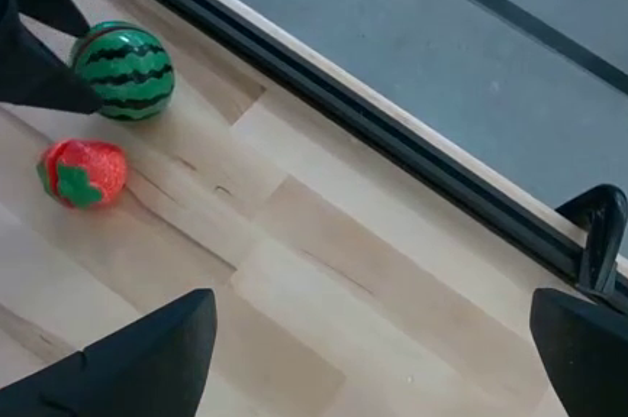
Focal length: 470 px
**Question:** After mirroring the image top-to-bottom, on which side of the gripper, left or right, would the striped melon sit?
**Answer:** left

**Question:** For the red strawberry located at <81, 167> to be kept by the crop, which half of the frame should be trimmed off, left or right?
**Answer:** right

